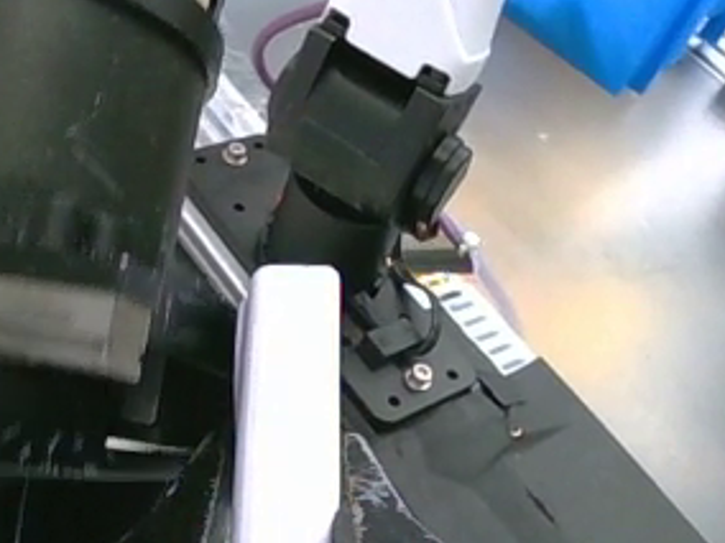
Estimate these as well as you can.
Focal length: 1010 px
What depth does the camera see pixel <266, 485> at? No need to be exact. approx. 4 inches
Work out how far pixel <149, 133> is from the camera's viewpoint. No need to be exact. approx. 5 inches
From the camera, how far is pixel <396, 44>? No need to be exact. approx. 16 inches
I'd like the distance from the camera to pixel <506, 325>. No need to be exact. approx. 22 inches
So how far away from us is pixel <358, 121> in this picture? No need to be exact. approx. 17 inches
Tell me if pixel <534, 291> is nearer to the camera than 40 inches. yep
